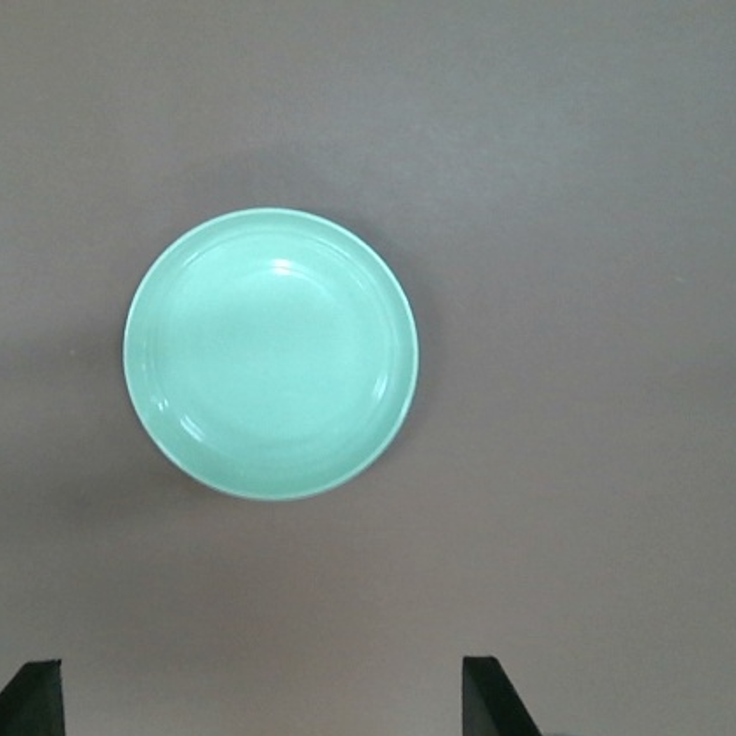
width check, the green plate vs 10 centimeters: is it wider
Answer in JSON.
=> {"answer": true}
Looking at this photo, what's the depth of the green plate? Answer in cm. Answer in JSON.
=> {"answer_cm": 47.7}
